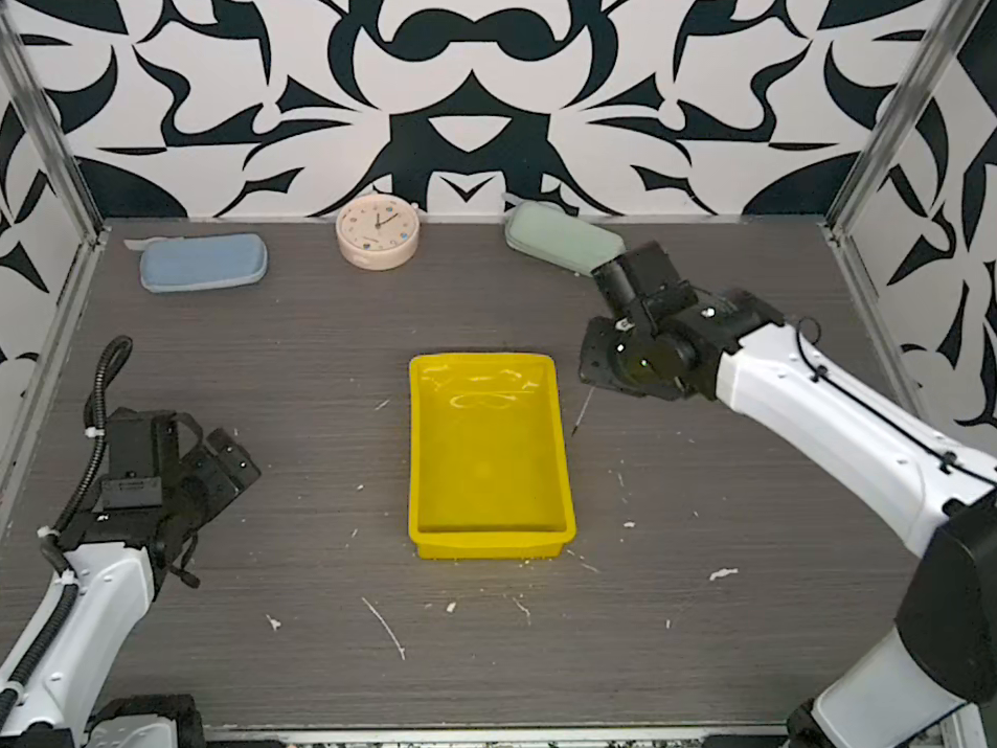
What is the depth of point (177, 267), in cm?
115.2
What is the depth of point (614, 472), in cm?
96.8
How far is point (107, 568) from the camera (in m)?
0.570
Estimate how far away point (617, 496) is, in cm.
94.8
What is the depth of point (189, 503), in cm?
74.4
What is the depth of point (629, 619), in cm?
86.0
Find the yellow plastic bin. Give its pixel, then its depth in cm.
(491, 477), 95.9 cm
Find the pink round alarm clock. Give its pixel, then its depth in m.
(376, 232), 1.184 m
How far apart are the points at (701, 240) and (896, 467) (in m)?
0.789
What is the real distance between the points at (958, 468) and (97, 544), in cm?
58.8
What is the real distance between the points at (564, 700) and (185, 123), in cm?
88.8
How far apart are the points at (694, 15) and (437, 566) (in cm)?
75.1
